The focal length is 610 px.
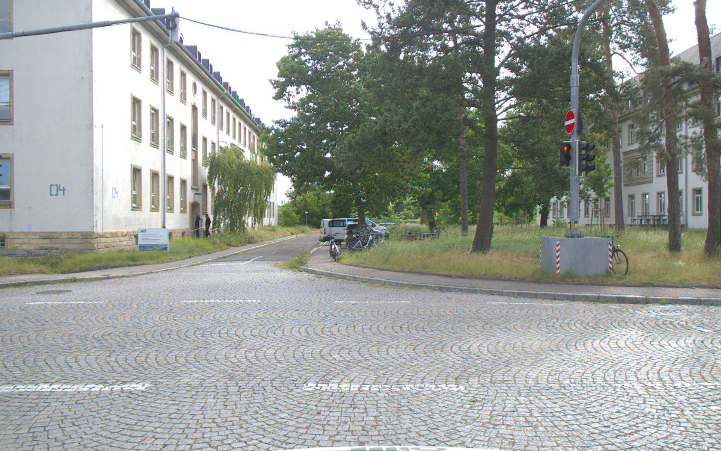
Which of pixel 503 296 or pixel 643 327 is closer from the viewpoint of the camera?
pixel 643 327

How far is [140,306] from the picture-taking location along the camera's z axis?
11254 mm

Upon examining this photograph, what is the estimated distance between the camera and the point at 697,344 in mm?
7537

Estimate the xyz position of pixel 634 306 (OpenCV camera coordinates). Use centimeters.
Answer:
(510, 153, 1156)

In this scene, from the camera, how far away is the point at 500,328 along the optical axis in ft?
28.5

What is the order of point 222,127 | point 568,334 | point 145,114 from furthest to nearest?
point 222,127
point 145,114
point 568,334

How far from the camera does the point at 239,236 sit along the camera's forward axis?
4130cm

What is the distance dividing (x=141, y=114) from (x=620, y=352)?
30116 millimetres

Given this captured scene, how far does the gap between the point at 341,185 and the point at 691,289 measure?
1101 inches

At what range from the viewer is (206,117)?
1858 inches

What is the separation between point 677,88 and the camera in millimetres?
16980

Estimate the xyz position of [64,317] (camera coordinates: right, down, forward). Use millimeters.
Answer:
(-4978, 1502, 10007)

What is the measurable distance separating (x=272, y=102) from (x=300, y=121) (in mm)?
2397

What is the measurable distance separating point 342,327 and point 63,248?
2180 cm

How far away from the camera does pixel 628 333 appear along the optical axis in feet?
27.0

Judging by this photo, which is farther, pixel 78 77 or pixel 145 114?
pixel 145 114

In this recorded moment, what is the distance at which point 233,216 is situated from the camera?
45165 mm

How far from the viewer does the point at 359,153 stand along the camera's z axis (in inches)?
759

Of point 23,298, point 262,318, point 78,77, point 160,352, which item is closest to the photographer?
point 160,352

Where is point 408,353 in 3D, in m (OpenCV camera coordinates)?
(0.49, 1.45, 7.02)

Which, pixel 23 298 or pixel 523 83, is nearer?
pixel 23 298

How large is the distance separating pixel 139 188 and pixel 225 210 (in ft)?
45.0

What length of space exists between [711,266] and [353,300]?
10.6 metres
